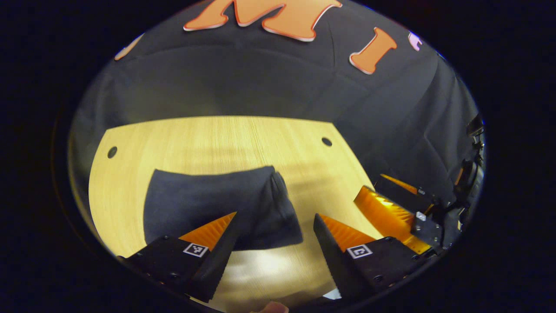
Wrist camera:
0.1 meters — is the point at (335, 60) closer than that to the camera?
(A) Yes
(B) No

B

